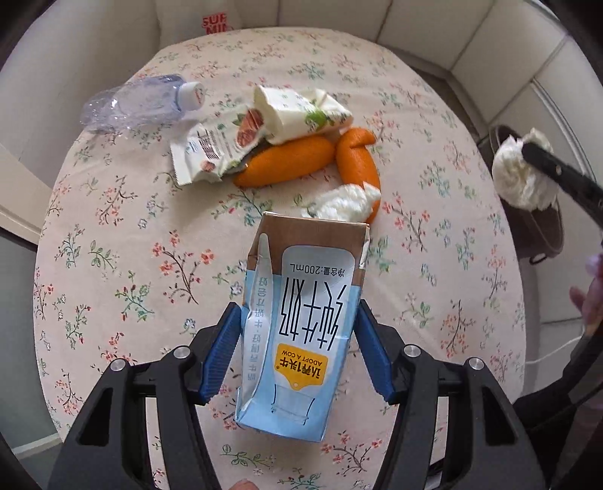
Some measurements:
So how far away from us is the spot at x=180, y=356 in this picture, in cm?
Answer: Approximately 6.9 cm.
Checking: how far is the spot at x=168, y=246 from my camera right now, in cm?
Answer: Approximately 16.8 cm.
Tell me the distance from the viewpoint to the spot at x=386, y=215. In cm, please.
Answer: Approximately 19.6 cm.
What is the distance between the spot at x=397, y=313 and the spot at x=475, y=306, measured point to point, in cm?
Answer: Approximately 10.3 cm.
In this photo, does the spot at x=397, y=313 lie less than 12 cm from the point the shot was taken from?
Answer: No.
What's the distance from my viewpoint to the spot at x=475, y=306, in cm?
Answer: Approximately 18.4 cm.
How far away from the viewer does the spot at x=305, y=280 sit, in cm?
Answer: Approximately 10.5 cm.
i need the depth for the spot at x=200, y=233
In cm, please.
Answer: Approximately 17.4 cm.
